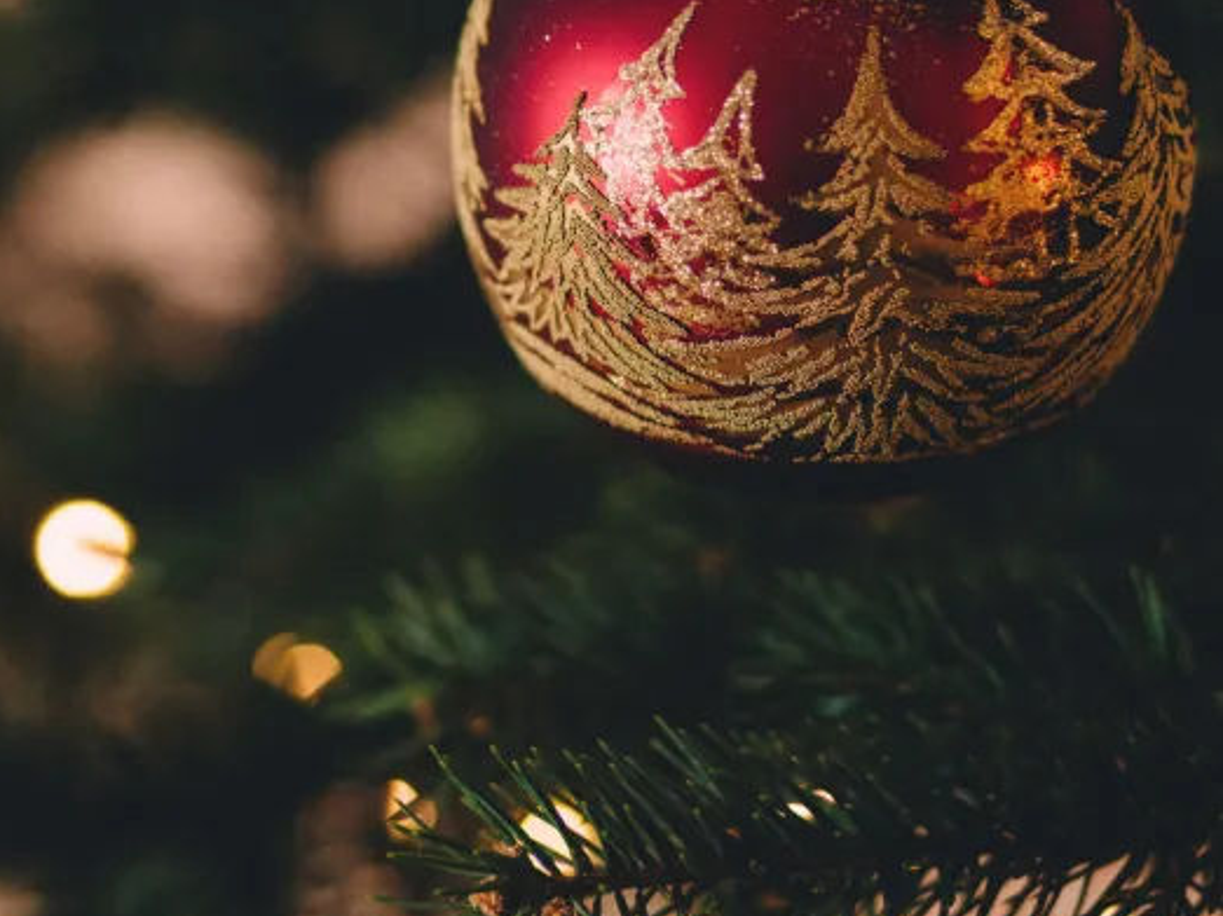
Operator: Let me know the depth of the large red bauble at pixel (x=814, y=141).
Options: 1170 mm | 243 mm | 533 mm | 111 mm
Robot: 243 mm
Operator: What's the z-distance of point (x=1095, y=235) from the camera?
Options: 89 mm | 53 mm | 149 mm | 251 mm
Robot: 251 mm
Operator: What depth does the camera see point (x=1200, y=486) at?
Options: 503 mm | 340 mm
Robot: 340 mm
Operator: Find the distance between point (x=1114, y=26) and the camera.
Options: 252 mm | 123 mm | 360 mm | 176 mm
Robot: 252 mm
Operator: how far point (x=1114, y=26) from the large red bauble at pixel (x=814, y=141)
Options: 37 mm | 11 mm | 16 mm | 24 mm
Robot: 37 mm
Operator: At what distance from the camera does point (x=760, y=22) appear?
Options: 119 mm | 245 mm
Robot: 245 mm
Operator: What distance separates point (x=1200, y=486) from point (x=760, y=22)?
Options: 137 mm | 285 mm
Robot: 137 mm
